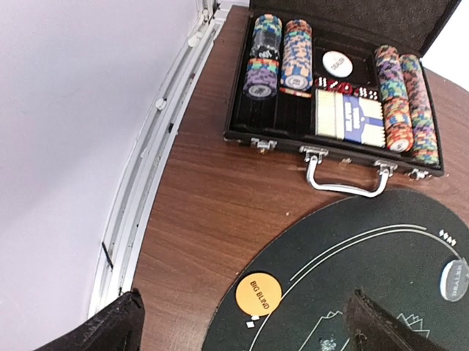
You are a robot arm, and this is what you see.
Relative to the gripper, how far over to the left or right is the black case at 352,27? Right by 16.2 centimetres
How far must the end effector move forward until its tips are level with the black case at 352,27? 30.7 centimetres
